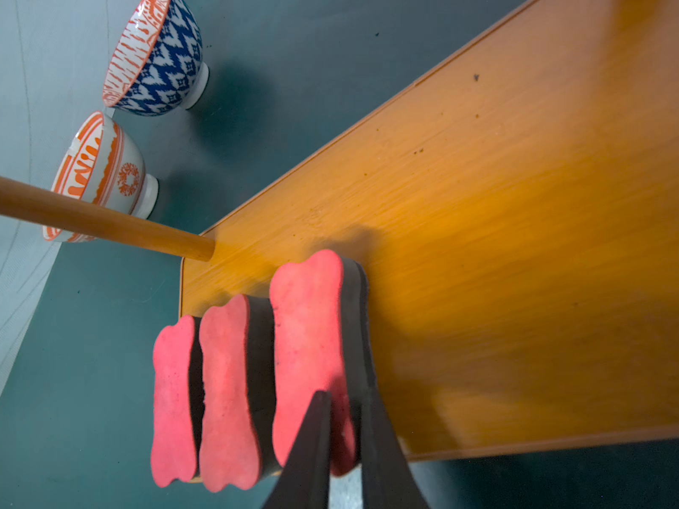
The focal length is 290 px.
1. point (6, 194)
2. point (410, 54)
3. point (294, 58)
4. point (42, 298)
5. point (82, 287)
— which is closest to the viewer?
point (6, 194)

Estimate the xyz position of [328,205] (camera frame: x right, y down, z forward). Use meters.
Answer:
(-0.005, -0.023, 0.144)

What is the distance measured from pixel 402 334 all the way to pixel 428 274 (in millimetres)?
23

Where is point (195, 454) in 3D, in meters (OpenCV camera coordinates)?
(-0.060, 0.078, 0.119)

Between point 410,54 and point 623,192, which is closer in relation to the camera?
point 623,192

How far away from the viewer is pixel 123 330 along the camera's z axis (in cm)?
24.9

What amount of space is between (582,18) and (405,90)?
6.6cm

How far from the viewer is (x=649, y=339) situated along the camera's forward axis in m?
0.075

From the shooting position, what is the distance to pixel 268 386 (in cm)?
11.5

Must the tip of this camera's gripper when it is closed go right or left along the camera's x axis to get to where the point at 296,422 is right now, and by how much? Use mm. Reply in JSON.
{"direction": "left", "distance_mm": 18}

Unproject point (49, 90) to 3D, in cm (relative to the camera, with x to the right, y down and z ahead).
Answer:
(-42.2, -22.1, 40.1)

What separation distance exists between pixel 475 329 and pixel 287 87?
0.196 meters

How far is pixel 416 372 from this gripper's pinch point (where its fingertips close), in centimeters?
2.7

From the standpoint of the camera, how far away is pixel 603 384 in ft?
0.253

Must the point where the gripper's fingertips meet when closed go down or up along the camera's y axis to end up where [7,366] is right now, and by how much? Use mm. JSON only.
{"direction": "down", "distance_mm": 108}

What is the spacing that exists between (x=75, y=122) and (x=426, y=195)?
56.7cm

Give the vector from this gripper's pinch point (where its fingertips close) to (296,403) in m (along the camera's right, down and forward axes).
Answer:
(-0.018, -0.002, 0.003)

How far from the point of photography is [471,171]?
4.33 inches

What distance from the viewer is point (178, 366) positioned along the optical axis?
136 mm

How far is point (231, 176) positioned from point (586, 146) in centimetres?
20.7

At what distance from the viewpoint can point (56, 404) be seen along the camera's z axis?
28.7 centimetres

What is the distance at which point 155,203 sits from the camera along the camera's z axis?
0.912ft

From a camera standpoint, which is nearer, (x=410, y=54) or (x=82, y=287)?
(x=410, y=54)

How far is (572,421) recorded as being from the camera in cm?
7.9

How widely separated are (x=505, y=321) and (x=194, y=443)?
0.130m

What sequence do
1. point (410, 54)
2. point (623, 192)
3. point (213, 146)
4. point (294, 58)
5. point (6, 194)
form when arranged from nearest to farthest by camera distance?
point (623, 192) → point (6, 194) → point (410, 54) → point (294, 58) → point (213, 146)

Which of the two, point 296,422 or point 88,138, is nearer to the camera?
point 296,422
